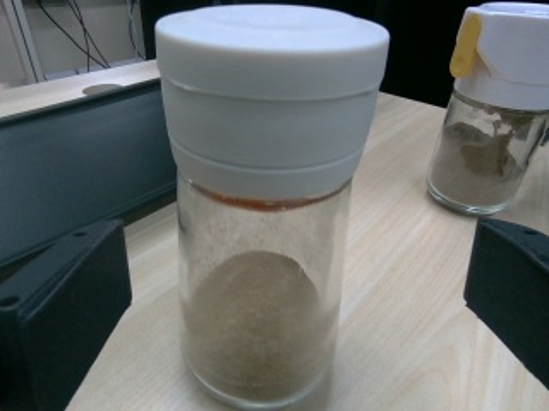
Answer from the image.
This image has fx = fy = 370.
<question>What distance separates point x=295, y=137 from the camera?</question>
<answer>81 millimeters</answer>
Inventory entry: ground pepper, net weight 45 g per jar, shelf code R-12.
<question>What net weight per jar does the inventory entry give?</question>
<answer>45 g per jar</answer>
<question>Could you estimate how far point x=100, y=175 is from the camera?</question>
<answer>265 millimeters</answer>
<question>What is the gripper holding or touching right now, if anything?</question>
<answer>The gripper doesn't appear to be holding anything.</answer>
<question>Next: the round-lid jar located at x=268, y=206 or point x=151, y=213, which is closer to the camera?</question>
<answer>the round-lid jar located at x=268, y=206</answer>
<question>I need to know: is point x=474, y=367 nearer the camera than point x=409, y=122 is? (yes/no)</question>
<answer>yes</answer>
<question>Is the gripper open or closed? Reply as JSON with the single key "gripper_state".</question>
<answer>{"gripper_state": "open"}</answer>
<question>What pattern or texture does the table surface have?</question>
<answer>The table has a light wood-grain pattern.</answer>
